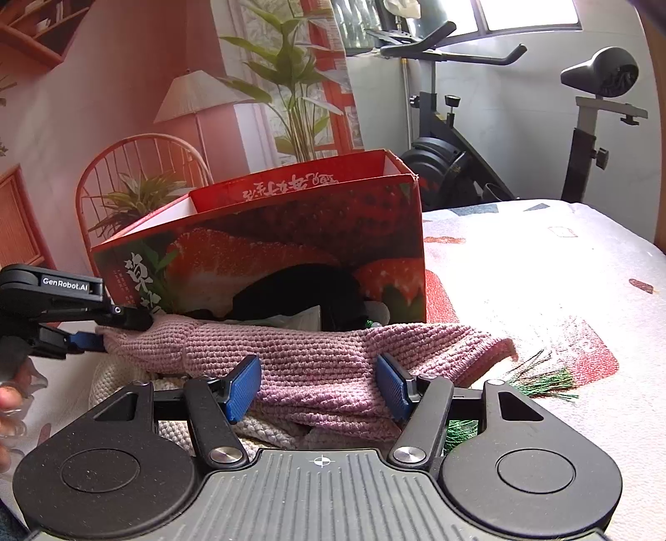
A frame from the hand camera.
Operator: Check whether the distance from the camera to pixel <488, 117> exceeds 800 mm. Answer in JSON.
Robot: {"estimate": true}
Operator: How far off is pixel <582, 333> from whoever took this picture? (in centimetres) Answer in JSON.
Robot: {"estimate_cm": 18.6}
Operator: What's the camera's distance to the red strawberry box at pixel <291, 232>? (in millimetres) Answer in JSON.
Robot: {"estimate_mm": 216}
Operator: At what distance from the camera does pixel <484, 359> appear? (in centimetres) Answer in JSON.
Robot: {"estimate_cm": 12.6}
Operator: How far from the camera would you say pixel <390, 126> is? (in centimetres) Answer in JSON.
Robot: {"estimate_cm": 129.0}
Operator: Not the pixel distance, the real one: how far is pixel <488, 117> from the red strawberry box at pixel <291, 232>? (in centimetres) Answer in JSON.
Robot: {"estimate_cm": 120.9}
